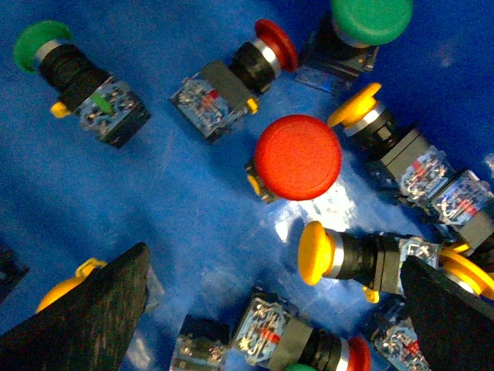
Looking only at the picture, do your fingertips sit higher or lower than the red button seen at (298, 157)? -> Lower
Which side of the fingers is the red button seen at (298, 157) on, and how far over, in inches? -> Right by 0.5 inches
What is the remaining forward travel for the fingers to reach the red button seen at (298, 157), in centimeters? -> About 4.2 centimeters
